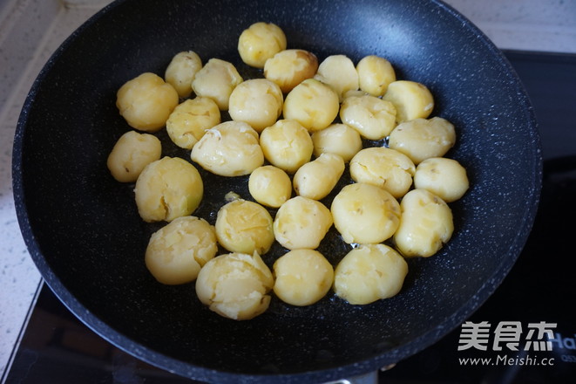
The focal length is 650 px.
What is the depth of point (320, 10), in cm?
47.8
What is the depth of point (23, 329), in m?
0.38
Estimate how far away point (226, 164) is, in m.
0.41
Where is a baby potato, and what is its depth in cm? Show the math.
Pixel: (235, 285)
Endpoints: (196, 282), (271, 289)
Span in pixels = sqrt((271 - 196)^2 + (289 - 282)^2) = 75 px
Actual span ≈ 4.2 cm
Depth = focal length * actual span / span in pixels = 650 * 4.2 / 75 = 36.4 cm
